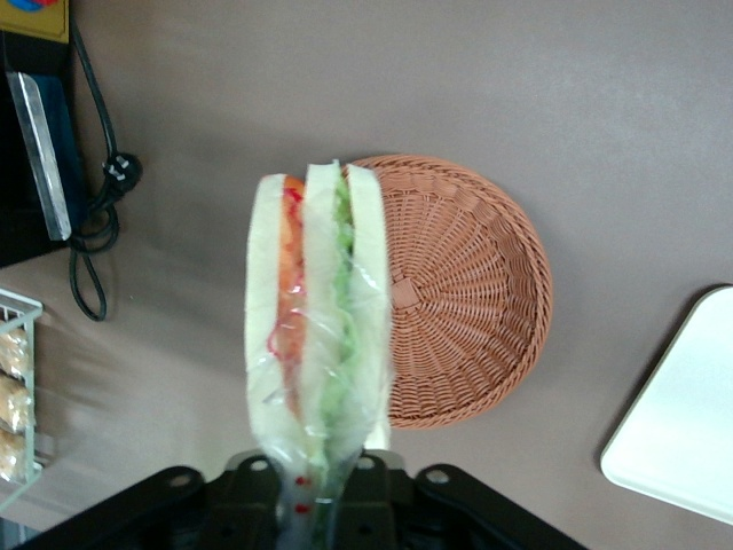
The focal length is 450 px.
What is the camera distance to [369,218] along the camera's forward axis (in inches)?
5.72

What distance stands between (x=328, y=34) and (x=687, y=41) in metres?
0.32

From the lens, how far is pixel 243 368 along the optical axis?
0.57m

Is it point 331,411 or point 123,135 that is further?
point 123,135

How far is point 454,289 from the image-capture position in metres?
0.47

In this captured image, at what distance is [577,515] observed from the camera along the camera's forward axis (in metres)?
0.56

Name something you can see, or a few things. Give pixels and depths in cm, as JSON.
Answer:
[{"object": "basket", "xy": [469, 291], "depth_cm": 46.9}, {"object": "wrapped sandwich", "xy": [315, 321], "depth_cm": 12.5}, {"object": "tray", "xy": [677, 418], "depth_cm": 49.1}]

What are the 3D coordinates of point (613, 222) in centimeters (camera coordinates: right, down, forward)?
(24.1, -5.7, 43.6)

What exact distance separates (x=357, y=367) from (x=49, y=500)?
0.87 meters

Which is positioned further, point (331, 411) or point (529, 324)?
point (529, 324)

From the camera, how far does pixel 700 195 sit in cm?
41.4

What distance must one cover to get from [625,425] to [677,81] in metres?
0.36

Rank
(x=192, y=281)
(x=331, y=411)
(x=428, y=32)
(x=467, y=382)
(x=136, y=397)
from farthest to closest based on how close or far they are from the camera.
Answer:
(x=136, y=397) → (x=192, y=281) → (x=467, y=382) → (x=428, y=32) → (x=331, y=411)

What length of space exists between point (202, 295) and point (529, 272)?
381 millimetres

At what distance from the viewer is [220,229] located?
51.2 centimetres

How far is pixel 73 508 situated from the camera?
729 millimetres

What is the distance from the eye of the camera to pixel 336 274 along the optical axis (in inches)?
5.21

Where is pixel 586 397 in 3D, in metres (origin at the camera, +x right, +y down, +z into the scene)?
(0.248, 0.133, 0.505)
